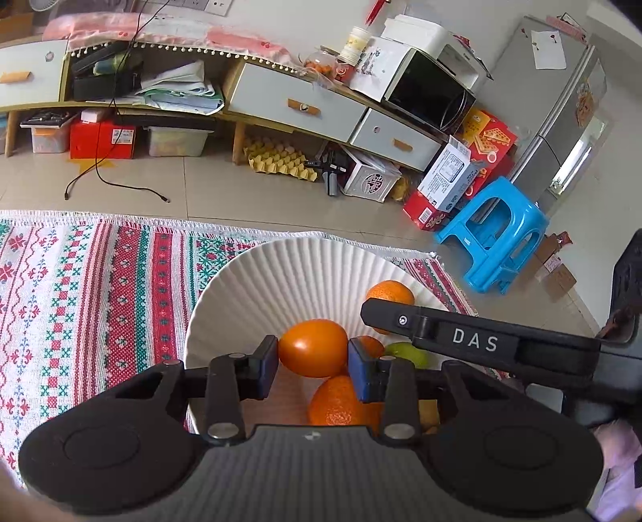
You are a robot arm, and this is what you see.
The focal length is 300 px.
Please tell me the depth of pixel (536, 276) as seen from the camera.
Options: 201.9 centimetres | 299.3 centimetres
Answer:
201.9 centimetres
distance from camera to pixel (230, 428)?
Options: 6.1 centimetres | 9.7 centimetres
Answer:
6.1 centimetres
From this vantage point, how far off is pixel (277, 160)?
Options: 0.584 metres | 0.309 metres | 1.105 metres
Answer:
1.105 metres
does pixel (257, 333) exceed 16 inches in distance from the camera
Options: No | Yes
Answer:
No
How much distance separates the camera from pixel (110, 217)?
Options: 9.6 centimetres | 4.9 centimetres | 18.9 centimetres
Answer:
18.9 centimetres
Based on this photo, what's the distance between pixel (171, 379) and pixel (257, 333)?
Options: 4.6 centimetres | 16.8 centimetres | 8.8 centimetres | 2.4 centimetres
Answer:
8.8 centimetres
